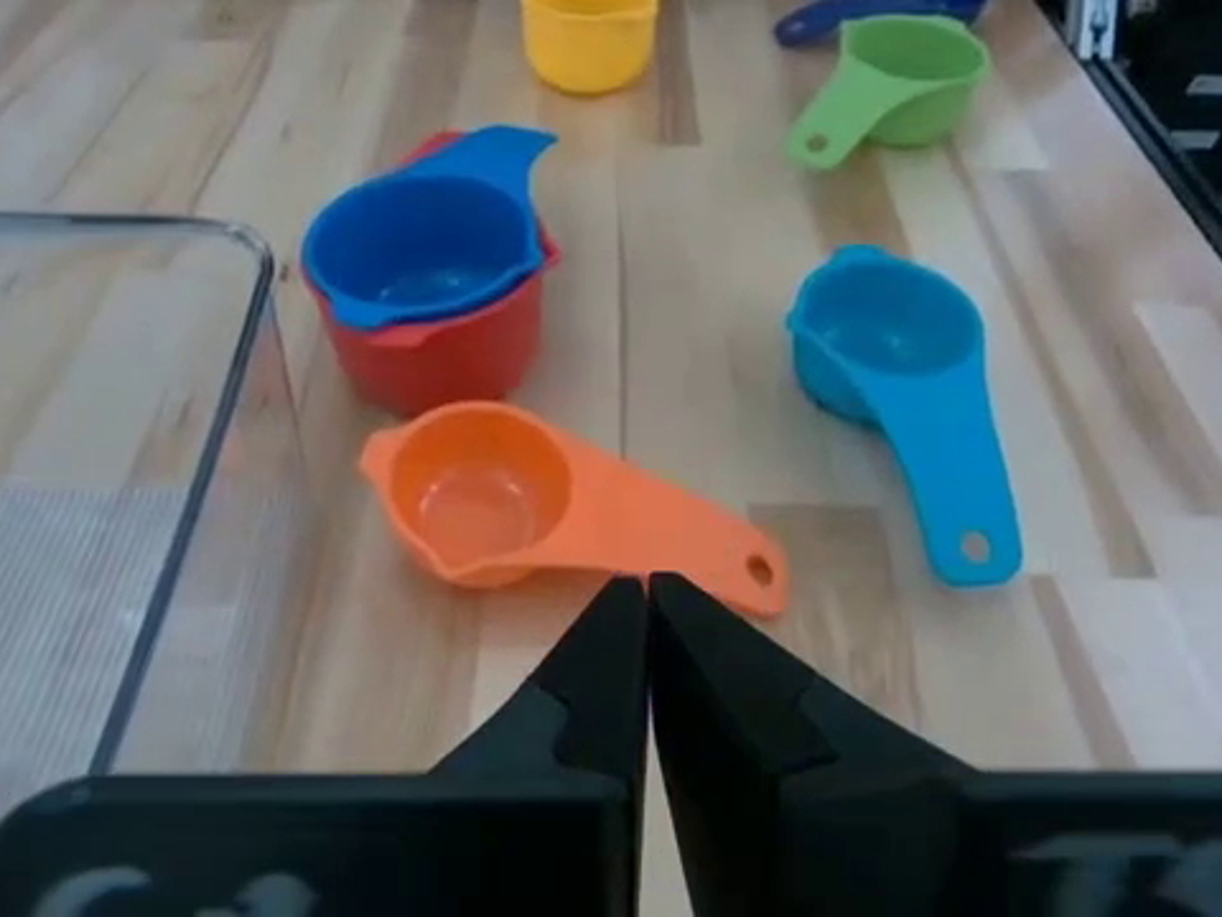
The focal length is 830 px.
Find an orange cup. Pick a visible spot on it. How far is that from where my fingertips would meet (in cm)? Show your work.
Where the fingertips would meet: at (644, 612), depth: about 11.0 cm
Orange cup: at (512, 500), depth: about 27.5 cm
Ahead = object depth - fingertip depth = 27.5 - 11.0 = 16.5 cm
Right of the fingertips: about -2.8 cm
Down from the fingertips: about -0.8 cm
Distance = sqrt(ahead^2 + right^2 + down^2) = sqrt(16.5^2 + (-2.8)^2 + (-0.8)^2) = 16.8 cm
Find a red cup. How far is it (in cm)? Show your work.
Location: (426, 365)
Edges: (334, 348), (539, 307)
Apparent size = sqrt((539 - 334)^2 + (348 - 307)^2) = 209 px
Actual size: about 7.2 cm
Depth = focal length * actual size / apparent size = 830 * 7.2 / 209 = 28.6 cm
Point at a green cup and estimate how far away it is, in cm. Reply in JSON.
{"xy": [897, 92], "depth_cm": 38.4}
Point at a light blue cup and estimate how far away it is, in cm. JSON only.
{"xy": [884, 327], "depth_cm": 31.8}
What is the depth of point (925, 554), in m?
0.25
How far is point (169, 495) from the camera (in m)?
0.28
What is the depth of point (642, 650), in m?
0.08
